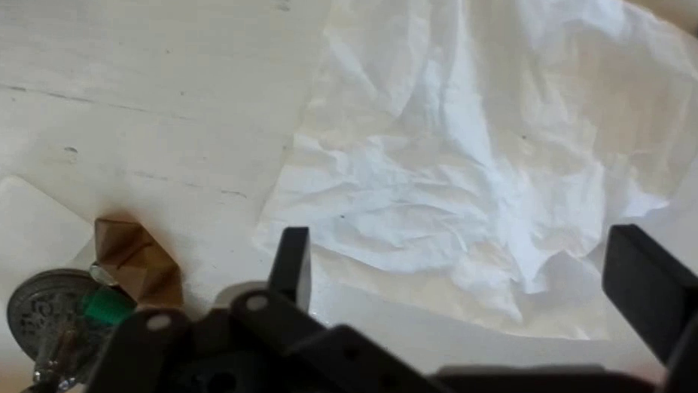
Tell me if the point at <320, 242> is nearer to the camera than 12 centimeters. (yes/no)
No
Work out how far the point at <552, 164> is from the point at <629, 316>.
11.7 centimeters
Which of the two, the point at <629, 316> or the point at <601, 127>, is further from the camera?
The point at <601, 127>
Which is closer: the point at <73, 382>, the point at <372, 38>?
The point at <372, 38>
